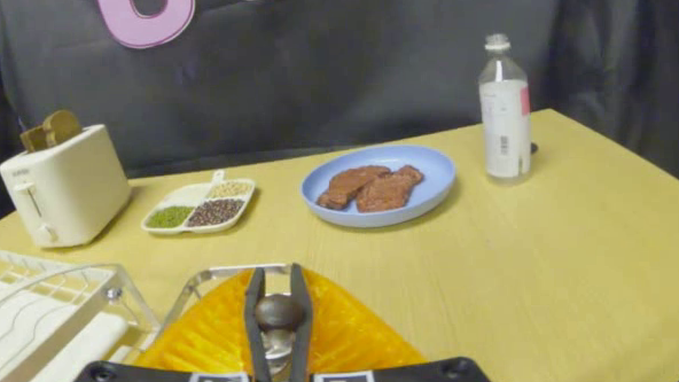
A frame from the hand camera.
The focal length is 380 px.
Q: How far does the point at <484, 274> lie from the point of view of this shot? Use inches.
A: Looks like 12.1 inches.
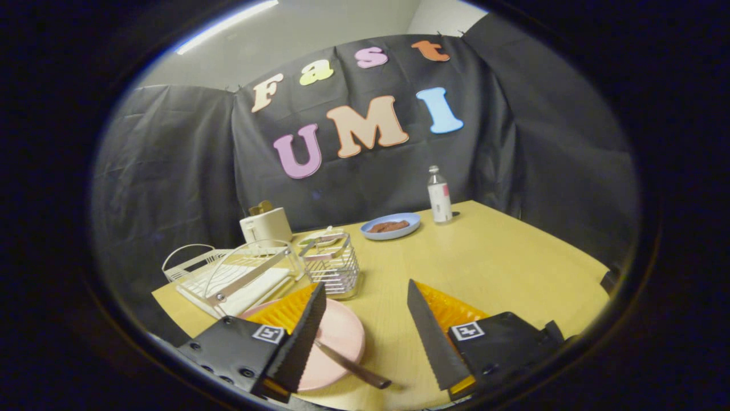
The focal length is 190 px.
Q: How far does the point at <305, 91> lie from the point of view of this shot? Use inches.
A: Looks like 33.4 inches.
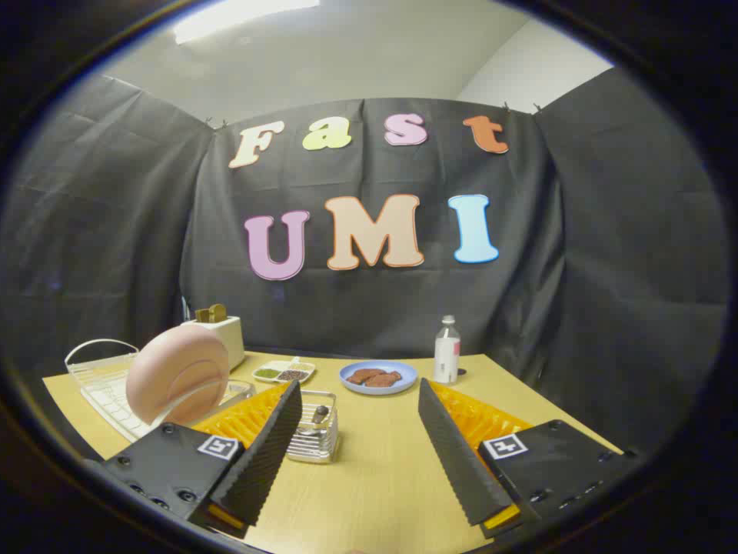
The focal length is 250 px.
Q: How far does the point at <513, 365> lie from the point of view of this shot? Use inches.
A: Looks like 29.8 inches.
